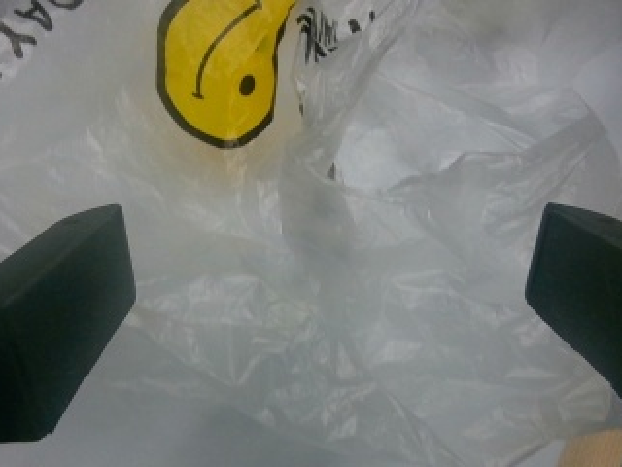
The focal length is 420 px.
Q1. Give me the depth of pixel (135, 129). In cm, please.
A1. 18.8

Q2. distance camera pixel (278, 67)
In cm, please.
A2. 21.0

Q3. What's the z-distance of pixel (177, 438) from the camera (cm)?
A3. 15.3

